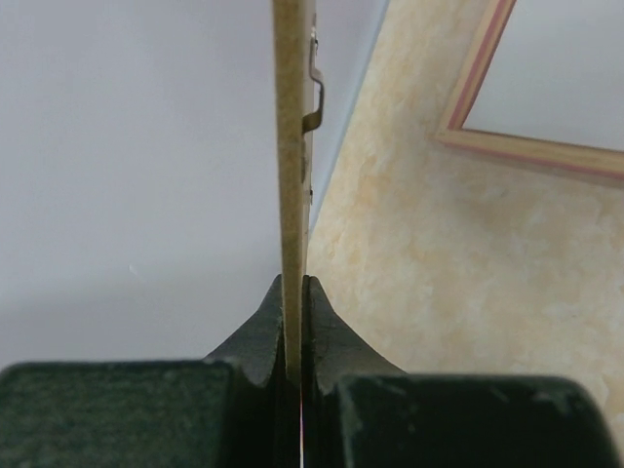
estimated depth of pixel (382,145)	23.7 inches.
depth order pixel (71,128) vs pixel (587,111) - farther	Pixel (71,128).
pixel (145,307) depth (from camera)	24.3 inches.
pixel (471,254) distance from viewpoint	17.7 inches.
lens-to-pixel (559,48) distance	16.6 inches.
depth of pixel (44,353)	22.0 inches.
